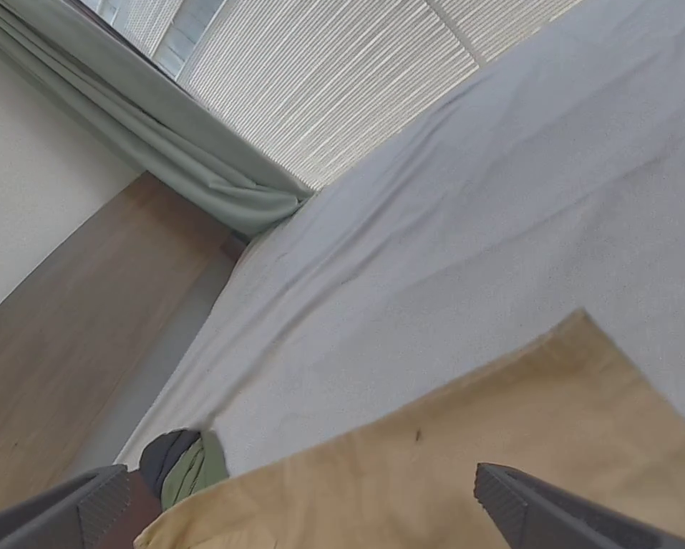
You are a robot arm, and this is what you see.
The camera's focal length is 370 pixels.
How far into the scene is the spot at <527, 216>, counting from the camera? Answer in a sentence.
The range from the camera to the spot at <527, 216> is 337 millimetres.
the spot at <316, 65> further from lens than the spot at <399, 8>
yes
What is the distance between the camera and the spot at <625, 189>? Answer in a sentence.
The estimated depth of the spot at <625, 189> from the camera is 261 millimetres.
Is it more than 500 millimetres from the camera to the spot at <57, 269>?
yes
